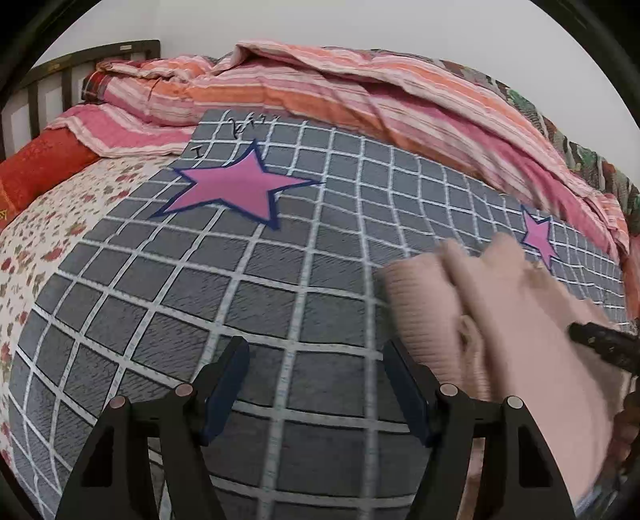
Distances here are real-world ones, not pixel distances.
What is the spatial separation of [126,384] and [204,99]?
46.0cm

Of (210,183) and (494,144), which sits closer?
(210,183)

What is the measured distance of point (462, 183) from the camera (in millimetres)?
305

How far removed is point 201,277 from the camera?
14.7cm

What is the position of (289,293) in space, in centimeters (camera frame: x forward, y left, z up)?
(15.0, 1.6, -0.9)

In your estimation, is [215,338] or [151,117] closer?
[215,338]

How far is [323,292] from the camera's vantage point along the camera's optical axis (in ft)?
0.507

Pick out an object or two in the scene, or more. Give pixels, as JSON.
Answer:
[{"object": "floral sheet", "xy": [60, 224]}, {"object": "dark wooden headboard", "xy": [67, 85]}, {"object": "red pillow", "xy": [36, 172]}]

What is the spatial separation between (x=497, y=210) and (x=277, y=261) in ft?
1.178

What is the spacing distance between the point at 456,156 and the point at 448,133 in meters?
0.040

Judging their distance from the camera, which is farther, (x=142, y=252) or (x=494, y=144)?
(x=494, y=144)

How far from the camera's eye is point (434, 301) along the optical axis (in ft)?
0.412

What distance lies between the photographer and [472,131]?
11.34 inches

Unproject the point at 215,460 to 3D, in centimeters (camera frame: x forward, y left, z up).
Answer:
(7.7, 4.3, -7.7)

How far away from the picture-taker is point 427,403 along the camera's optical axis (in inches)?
2.67

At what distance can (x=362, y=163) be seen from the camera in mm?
298

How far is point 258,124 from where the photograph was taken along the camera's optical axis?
300mm

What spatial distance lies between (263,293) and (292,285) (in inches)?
0.78
